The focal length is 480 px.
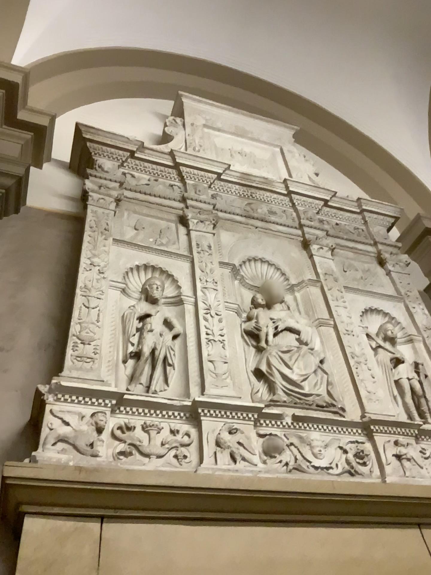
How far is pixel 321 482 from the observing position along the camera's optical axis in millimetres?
1719

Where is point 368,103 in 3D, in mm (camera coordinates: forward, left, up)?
(4246, -1336, 1608)

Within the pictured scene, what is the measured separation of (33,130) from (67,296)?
42.0 inches

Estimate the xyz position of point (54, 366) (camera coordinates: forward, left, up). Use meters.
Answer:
(2.04, 0.69, -0.34)

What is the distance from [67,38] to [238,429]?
2949mm

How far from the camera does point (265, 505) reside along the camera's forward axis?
1645 millimetres

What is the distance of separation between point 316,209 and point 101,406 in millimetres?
2152

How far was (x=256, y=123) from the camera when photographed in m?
3.84

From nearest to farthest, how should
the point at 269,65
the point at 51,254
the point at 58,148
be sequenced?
the point at 51,254 → the point at 58,148 → the point at 269,65

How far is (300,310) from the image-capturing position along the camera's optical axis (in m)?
2.63

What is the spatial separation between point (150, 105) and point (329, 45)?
167 cm

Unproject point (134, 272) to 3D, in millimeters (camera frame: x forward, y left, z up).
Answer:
(2398, 406, 71)

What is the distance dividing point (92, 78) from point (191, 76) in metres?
0.95

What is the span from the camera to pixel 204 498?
5.17 ft

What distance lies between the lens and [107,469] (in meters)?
1.52

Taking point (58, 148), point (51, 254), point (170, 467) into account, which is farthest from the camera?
point (58, 148)

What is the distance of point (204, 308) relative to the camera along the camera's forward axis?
2338 mm

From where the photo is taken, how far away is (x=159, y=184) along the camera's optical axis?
9.60 feet

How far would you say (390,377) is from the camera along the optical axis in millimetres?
2486

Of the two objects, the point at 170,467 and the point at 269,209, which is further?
the point at 269,209

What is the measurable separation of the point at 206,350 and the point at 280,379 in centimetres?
37

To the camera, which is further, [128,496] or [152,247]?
[152,247]
